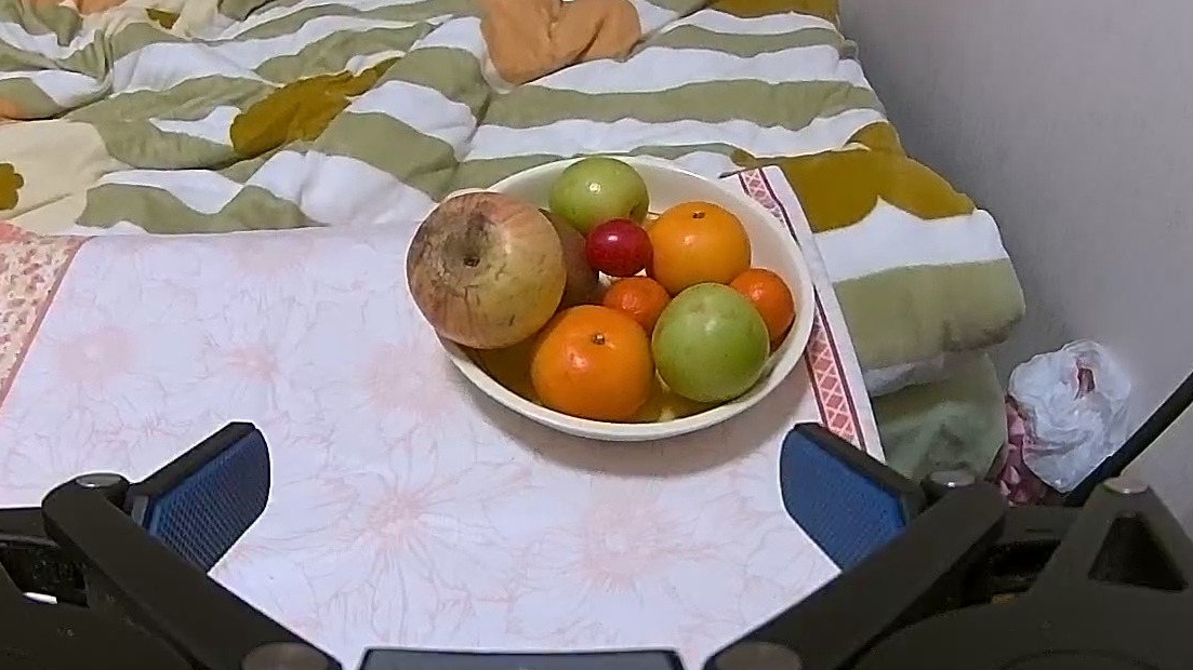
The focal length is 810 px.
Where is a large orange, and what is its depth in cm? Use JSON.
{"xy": [594, 352], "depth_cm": 35.8}
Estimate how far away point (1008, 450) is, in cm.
70.6
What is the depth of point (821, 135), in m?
0.845
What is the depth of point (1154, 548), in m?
0.065
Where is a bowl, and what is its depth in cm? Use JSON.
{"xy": [697, 416], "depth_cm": 35.1}
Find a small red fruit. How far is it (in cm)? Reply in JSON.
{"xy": [618, 245], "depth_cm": 40.9}
